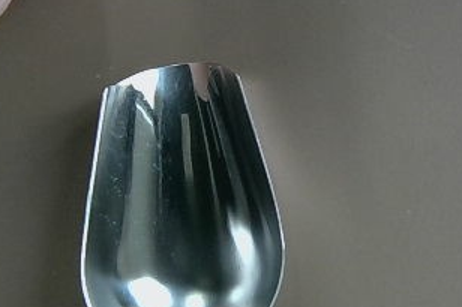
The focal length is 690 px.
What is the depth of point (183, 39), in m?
0.363
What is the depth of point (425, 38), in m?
0.350
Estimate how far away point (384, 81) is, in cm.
35.2
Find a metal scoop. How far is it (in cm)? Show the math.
Location: (182, 258)
Endpoints: (81, 273), (276, 294)
Span in the image = sqrt((276 - 81)^2 + (294 - 273)^2) = 196 px
Physical span ≈ 9.5 cm
Distance = focal length * physical span / span in the image = 690 * 9.5 / 196 = 33.4 cm
